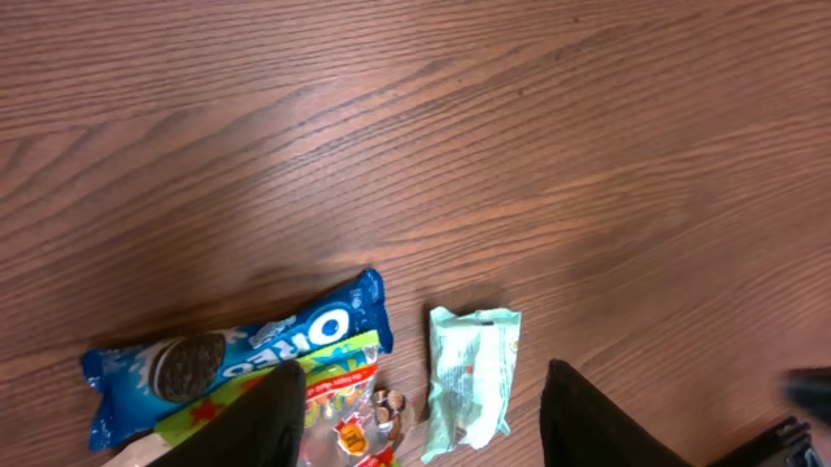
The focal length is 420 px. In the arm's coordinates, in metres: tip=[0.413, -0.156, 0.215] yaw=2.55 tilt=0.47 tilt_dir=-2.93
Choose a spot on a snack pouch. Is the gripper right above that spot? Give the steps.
Snack pouch: at (151, 378)
Going straight down, the gripper lands at: (313, 243)
Gap right in the image ≈ -0.100 m
Gap up in the image ≈ -0.073 m
Image right, in the arm's axes = (cos(yaw), sin(yaw)) = (cos(2.55), sin(2.55)) = (-0.830, 0.558)
Image up, in the arm's axes = (-sin(yaw), cos(yaw)) = (-0.558, -0.830)
Move = gap right × image right + gap up × image up = -0.100 × (-0.830, 0.558) + (-0.073) × (-0.558, -0.830) = (0.124, 0.005) m
Goal = tip + move = (0.413, -0.156) + (0.124, 0.005) = (0.537, -0.151) m
Distance to move = √(0.124² + 0.005²) = 0.124 m
Lined up (within 0.02 m)? 0.124 ≥ 0.02, so no
